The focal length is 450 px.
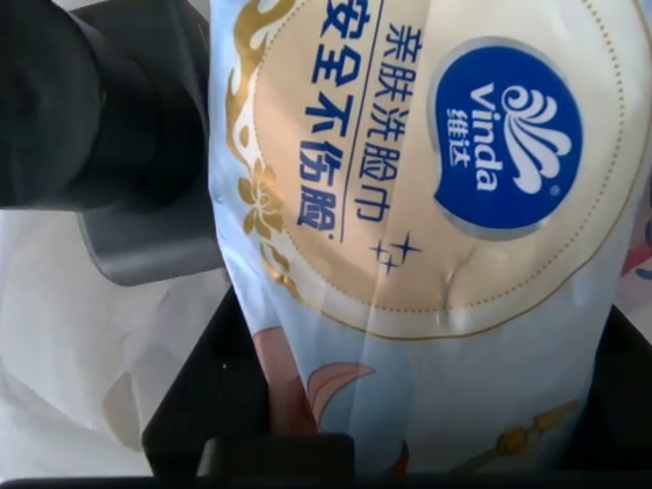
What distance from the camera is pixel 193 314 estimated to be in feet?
0.63

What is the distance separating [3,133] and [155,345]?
13.6 cm

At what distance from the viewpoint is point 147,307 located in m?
0.19

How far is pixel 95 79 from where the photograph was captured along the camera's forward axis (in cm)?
7.0

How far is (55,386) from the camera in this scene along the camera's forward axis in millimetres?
192

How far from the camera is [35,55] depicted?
2.80 inches

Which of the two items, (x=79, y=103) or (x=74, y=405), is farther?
(x=74, y=405)

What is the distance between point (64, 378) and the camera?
0.629 feet

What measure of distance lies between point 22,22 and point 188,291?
13.3 cm

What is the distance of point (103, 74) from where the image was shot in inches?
2.81

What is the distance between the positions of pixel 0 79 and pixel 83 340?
0.15 meters

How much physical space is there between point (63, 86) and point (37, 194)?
0.68 inches

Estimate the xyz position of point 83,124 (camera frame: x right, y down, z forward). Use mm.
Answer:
(-37, -18, 71)

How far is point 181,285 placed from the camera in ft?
0.63

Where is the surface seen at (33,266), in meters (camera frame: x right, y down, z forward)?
(-0.121, 0.009, 0.193)

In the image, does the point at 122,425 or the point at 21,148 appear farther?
the point at 122,425

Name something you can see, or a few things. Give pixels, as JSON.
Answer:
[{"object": "tissue pack", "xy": [472, 204]}]
